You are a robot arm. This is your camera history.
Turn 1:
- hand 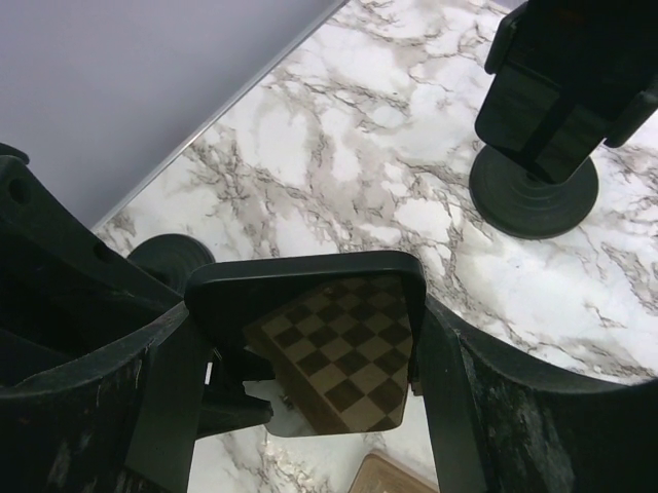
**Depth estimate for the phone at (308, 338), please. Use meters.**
approx. 0.132 meters

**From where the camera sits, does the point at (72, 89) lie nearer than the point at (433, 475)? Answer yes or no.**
no

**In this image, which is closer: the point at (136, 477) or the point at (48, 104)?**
the point at (136, 477)

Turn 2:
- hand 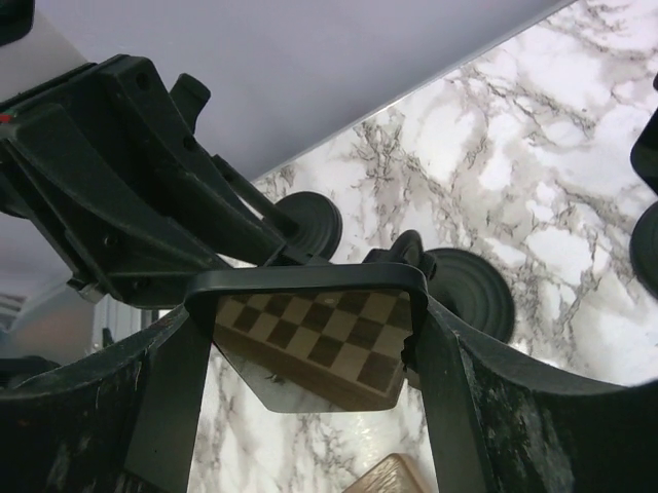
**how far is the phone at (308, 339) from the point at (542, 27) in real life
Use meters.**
approx. 0.497 meters

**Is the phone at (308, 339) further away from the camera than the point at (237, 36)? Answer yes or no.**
no

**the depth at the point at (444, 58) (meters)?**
approx. 0.522 meters

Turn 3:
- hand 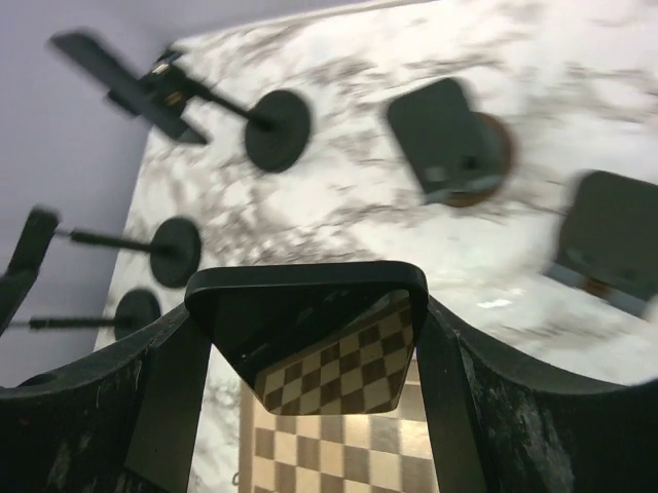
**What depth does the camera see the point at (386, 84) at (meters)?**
approx. 0.453 meters

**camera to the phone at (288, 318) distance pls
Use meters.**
approx. 0.122 meters

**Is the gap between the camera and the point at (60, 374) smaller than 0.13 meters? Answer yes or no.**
yes

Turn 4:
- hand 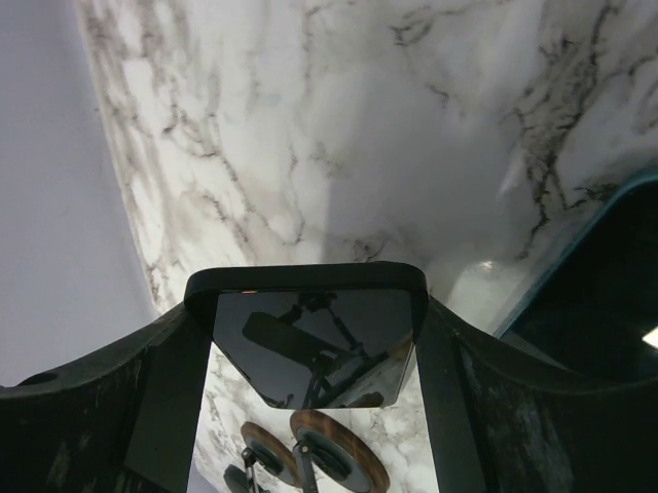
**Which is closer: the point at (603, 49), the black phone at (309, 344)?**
the point at (603, 49)

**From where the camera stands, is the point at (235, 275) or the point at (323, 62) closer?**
the point at (235, 275)

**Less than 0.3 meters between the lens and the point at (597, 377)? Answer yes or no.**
yes

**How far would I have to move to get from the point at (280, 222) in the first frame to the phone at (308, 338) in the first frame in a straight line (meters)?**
approx. 0.300 meters

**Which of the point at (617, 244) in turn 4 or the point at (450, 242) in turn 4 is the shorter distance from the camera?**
the point at (617, 244) in turn 4

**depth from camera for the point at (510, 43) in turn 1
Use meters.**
approx. 0.220 meters

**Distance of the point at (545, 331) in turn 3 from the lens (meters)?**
approx. 0.330 meters

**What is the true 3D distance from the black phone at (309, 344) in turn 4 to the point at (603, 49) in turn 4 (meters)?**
approx. 0.115 meters

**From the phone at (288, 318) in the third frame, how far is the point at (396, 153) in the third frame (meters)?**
approx. 0.344 meters

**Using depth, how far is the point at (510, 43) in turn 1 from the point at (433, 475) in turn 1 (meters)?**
approx. 0.315 meters

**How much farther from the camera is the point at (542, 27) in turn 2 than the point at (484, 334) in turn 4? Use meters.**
0.357 meters

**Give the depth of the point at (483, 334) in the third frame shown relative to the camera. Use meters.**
approx. 0.099 meters

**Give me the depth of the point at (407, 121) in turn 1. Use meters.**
approx. 0.433 meters

